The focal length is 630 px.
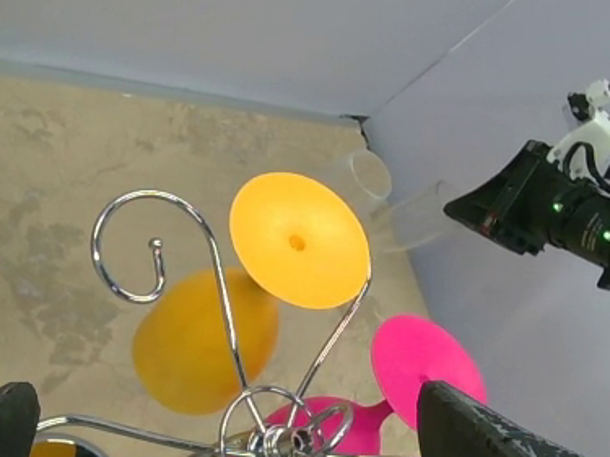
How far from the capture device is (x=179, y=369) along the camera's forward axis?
1.223 feet

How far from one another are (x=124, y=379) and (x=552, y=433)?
58.1cm

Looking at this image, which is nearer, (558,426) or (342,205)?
(342,205)

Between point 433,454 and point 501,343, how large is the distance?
81.6cm

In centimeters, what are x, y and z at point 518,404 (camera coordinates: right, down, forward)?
(29.5, 24.4, 87.9)

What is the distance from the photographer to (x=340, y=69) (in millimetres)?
925

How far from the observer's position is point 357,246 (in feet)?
1.06

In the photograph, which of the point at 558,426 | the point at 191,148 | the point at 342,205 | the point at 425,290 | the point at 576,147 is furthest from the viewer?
the point at 425,290

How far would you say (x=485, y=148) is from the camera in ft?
3.05

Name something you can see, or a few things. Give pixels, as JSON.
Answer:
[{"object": "orange glass", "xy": [293, 238]}, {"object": "pink glass", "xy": [422, 365]}]

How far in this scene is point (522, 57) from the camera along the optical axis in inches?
35.30

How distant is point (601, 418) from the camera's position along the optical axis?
2.626ft

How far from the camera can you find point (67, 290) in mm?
587

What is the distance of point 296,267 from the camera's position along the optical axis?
30.0 cm

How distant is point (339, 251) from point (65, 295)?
1.200ft

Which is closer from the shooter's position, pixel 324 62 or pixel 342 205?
pixel 342 205

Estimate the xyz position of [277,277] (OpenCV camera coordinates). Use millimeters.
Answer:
(-13, 23, 290)

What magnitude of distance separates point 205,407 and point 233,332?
0.455 feet
